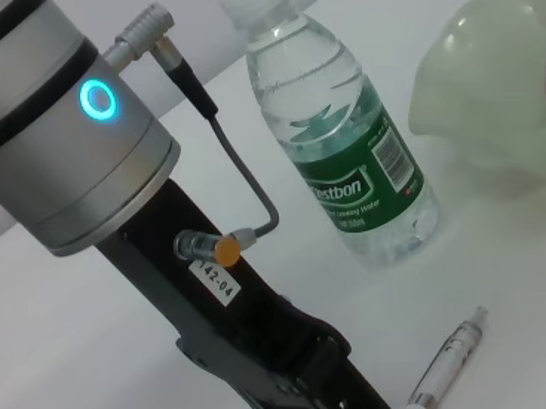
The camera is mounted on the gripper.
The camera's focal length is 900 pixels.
The spot at (187, 282) sits 322 millimeters from the camera.
Ranking the spot at (359, 304) and the spot at (52, 60) by depth, the farther comes out as the spot at (359, 304).
From the spot at (356, 276) to the spot at (376, 111) it is 102 millimeters.
The camera is separated from the spot at (502, 55) by 565 millimeters.
A string stretched from the spot at (187, 282) to the spot at (502, 55) would measure 325 millimeters.
The camera is separated from the spot at (376, 111) by 470 millimeters.
By my estimate, the spot at (356, 276) is 516 millimeters from the camera.
